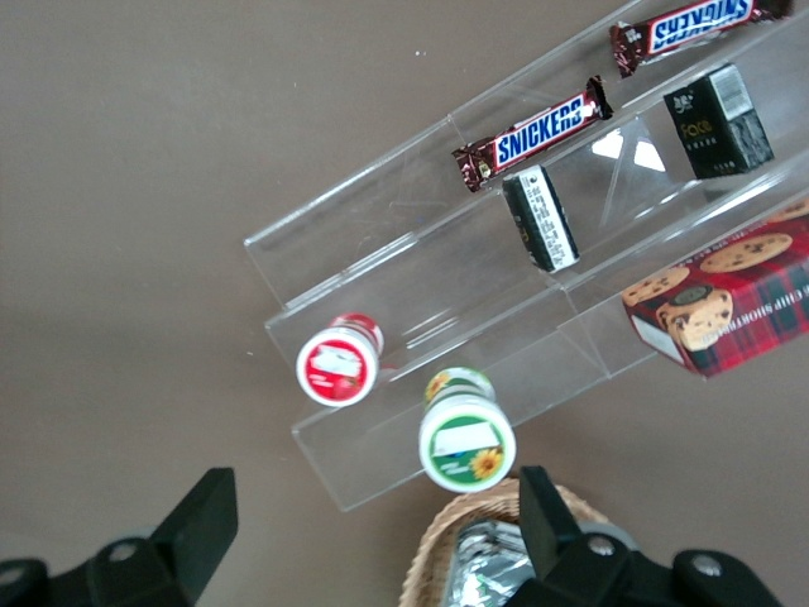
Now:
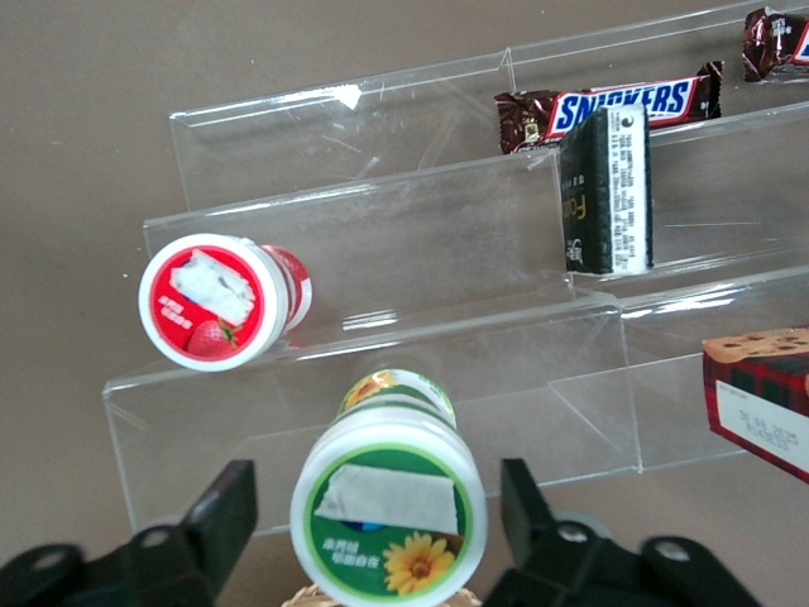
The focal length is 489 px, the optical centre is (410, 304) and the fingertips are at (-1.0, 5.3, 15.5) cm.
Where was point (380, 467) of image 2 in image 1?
[454, 427]
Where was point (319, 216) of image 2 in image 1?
[368, 285]
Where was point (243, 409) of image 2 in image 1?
[371, 417]
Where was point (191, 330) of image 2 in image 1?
[333, 387]
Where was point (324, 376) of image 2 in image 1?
[408, 384]
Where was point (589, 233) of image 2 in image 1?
[534, 249]
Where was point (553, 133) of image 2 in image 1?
[498, 166]
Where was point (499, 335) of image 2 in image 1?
[500, 329]
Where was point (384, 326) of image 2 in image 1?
[433, 338]
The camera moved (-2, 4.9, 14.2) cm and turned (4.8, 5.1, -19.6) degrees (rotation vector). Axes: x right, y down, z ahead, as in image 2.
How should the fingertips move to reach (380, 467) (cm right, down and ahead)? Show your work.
Same point in image 1: (454, 427)
Lens distortion: small
With the camera's turn undone = (454, 427) rotated by (-4.8, -5.1, 19.6) degrees = (360, 471)
Parallax in x = 360 - 380 = -20 px
Pixels from centre = 360 - 410 = -50 px
Depth = (focal length * move right - pixels from centre * move ahead) / parallax = (489 * (-2) - (-50) * 14.2) / (-20) = (-978 - (-710)) / (-20) = -268 / (-20) = 13.4 cm
Right of the camera = (x - centre x) * depth / focal length = (380 - 410) * 13.4 / 489 = -0.8 cm
Down from the camera = (y - centre y) * depth / focal length = (467 - 304) * 13.4 / 489 = 4.5 cm
Offset = (right, down, depth) - fingertips = (-0.8, 4.5, 13.4) - (-1.0, 5.3, 15.5) = (0.2, -0.8, -2.1) cm
Would the fingertips close on that exact spot? maybe
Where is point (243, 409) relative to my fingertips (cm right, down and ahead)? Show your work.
Same point in image 1: (371, 417)
Lens distortion: small
With the camera's turn undone = (371, 417) rotated by (-4.8, -5.1, 19.6) degrees = (282, 434)
Parallax in x = 282 - 243 = 39 px
Pixels from centre = 282 - 410 = -128 px
Depth = (focal length * move right - pixels from centre * move ahead) / parallax = (489 * (-2) - (-128) * 14.2) / 39 = (-978 - (-1817.6)) / 39 = 839.6 / 39 = 21.5 cm
Right of the camera = (x - centre x) * depth / focal length = (243 - 410) * 21.5 / 489 = -7.3 cm
Down from the camera = (y - centre y) * depth / focal length = (409 - 304) * 21.5 / 489 = 4.6 cm
Offset = (right, down, depth) - fingertips = (-7.3, 4.6, 21.5) - (-1.0, 5.3, 15.5) = (-6.3, -0.7, 6.0) cm
Would the fingertips close on that exact spot? no
